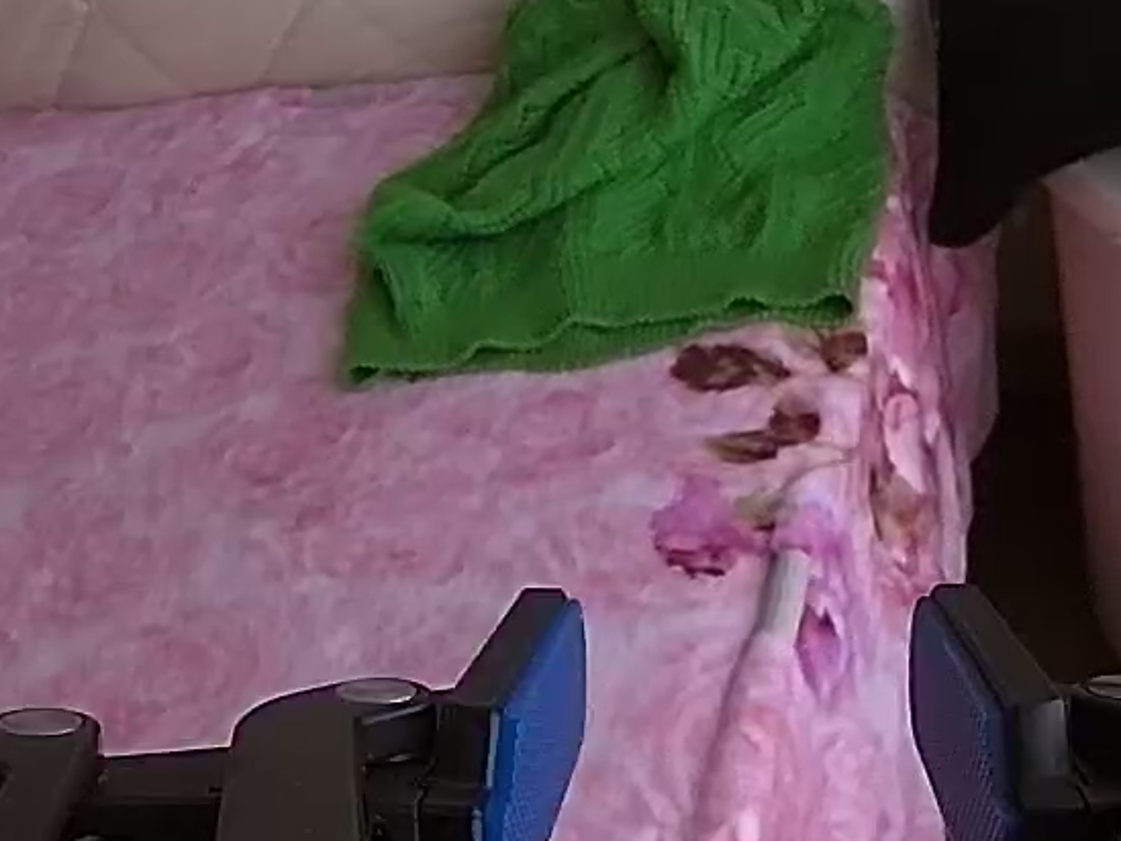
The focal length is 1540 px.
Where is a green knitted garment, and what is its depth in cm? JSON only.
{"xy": [670, 164], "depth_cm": 93.4}
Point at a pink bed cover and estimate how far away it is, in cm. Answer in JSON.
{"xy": [45, 441], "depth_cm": 88.6}
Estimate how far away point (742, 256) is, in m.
0.891
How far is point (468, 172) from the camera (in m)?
0.981
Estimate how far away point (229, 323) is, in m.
0.946
